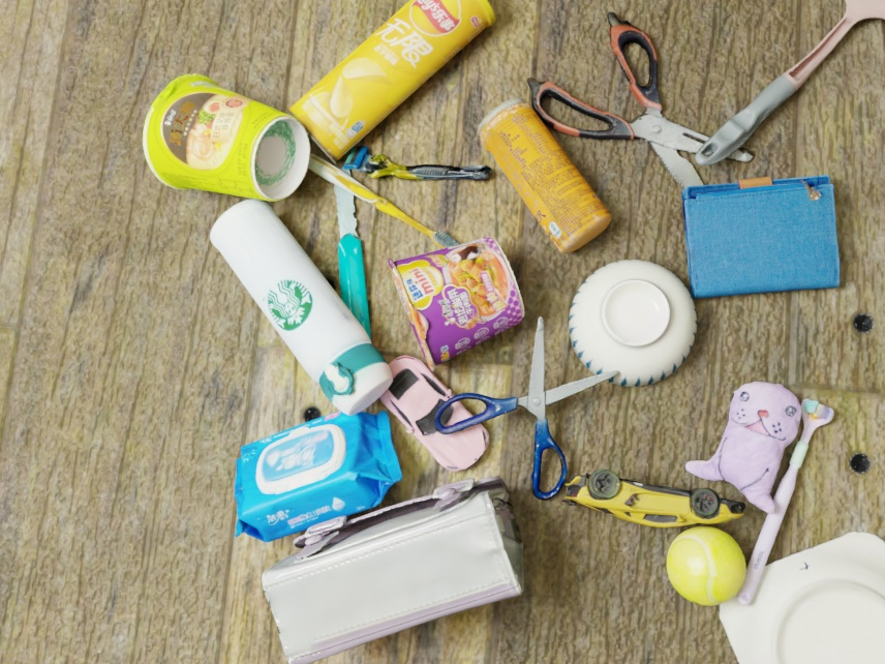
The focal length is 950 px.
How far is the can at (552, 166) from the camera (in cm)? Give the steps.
Edge pixels: (494, 108), (591, 240)
Actual size across the line of sight ≈ 15.3 cm
Size in the image = √((591 − 494)² + (240 − 108)²) = 164 px
Depth = focal length × actual size / size in the image = 950 × 15.3 / 164 = 88.6 cm
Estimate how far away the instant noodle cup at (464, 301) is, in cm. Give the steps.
Edge pixels: (408, 315), (514, 273)
Actual size across the line of sight ≈ 10.4 cm
Size in the image = √((514 − 408)² + (315 − 273)²) = 114 px
Depth = focal length × actual size / size in the image = 950 × 10.4 / 114 = 86.7 cm
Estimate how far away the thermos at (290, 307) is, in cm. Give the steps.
Edge pixels: (230, 207), (372, 402)
Actual size across the line of sight ≈ 22.2 cm
Size in the image = √((372 − 230)² + (402 − 207)²) = 241 px
Depth = focal length × actual size / size in the image = 950 × 22.2 / 241 = 87.5 cm
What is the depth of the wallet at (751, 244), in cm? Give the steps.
Edge pixels: (685, 236), (837, 236)
Actual size across the line of sight ≈ 13.8 cm
Size in the image = 837 − 685 = 152 px
Depth = focal length × actual size / size in the image = 950 × 13.8 / 152 = 86.2 cm
